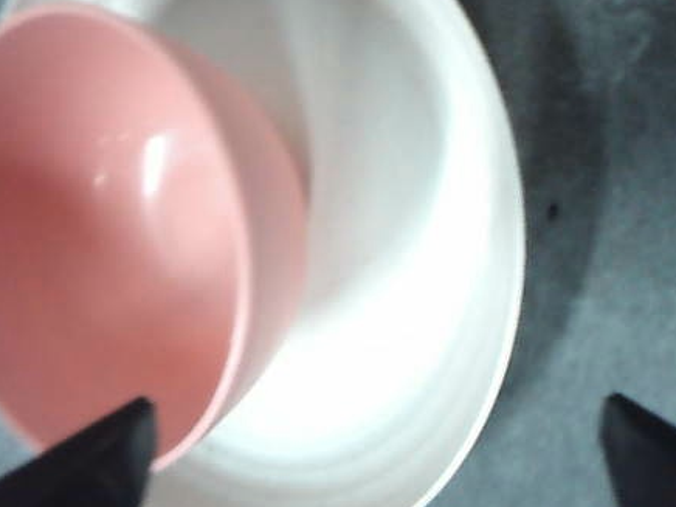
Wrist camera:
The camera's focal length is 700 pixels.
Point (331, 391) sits 22.0 cm from the camera.
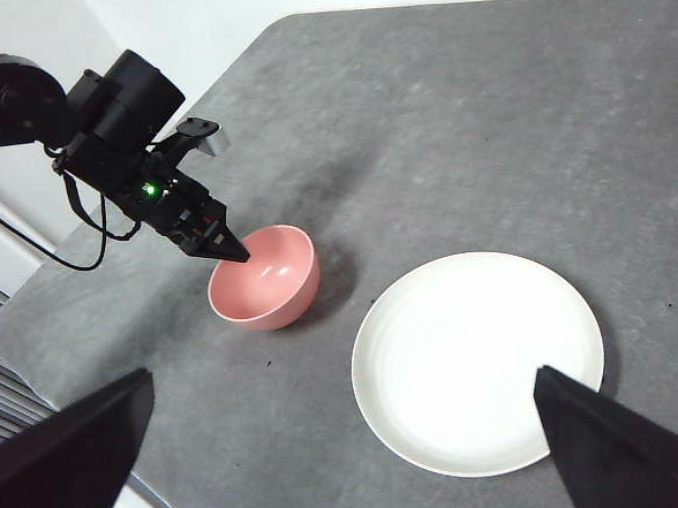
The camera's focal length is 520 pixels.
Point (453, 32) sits 76.4 cm from the camera.
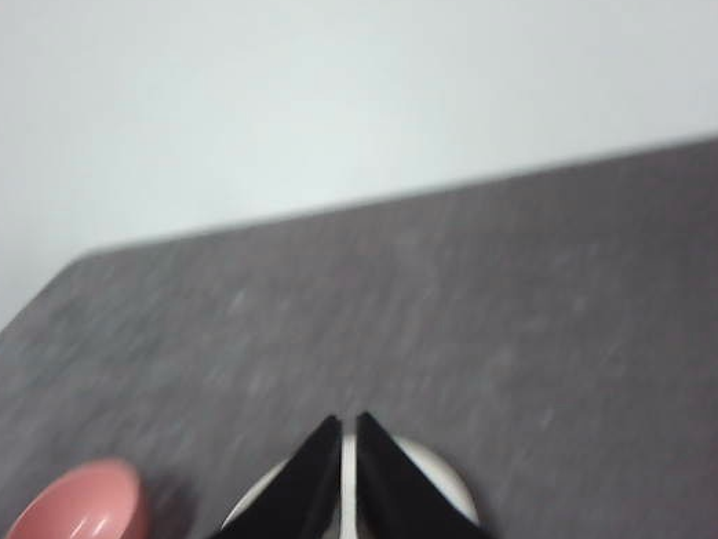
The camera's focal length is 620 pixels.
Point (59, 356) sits 82.7 cm from the camera.
